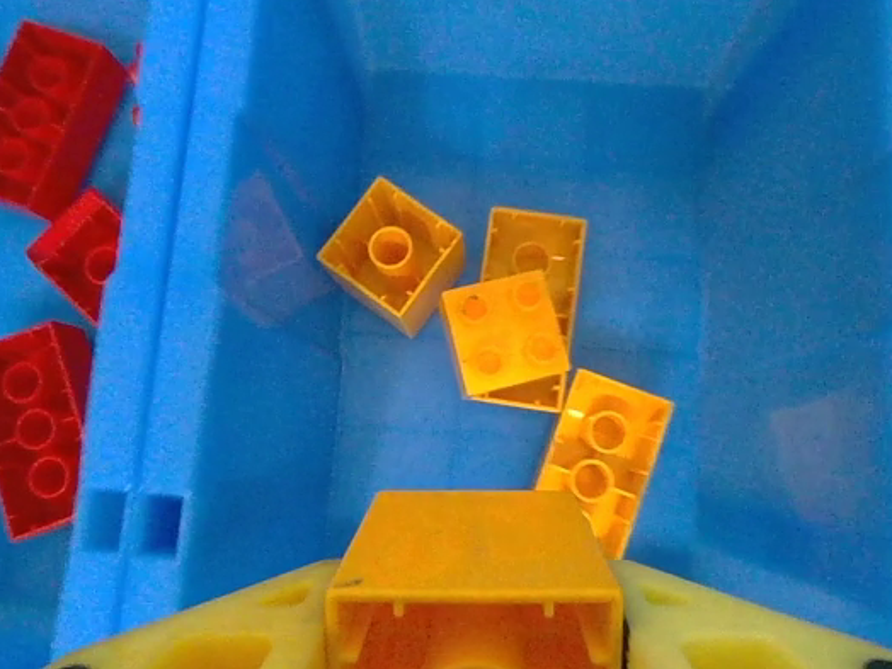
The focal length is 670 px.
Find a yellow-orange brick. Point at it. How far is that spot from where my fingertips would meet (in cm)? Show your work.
Where the fingertips would meet: at (475, 596), depth ≈ 9.3 cm
Yellow-orange brick: at (474, 615), depth ≈ 7.3 cm
Ahead = object depth − fingertip depth = 7.3 − 9.3 = -2.0 cm
Right of the fingertips ≈ -0.1 cm
Down from the fingertips ≈ -0.6 cm
Distance = √(ahead² + right² + down²) = √((-2.0)² + (-0.1)² + (-0.6)²) = 2.1 cm
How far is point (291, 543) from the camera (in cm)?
18.7
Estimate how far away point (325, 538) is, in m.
0.223
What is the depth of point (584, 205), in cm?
24.2
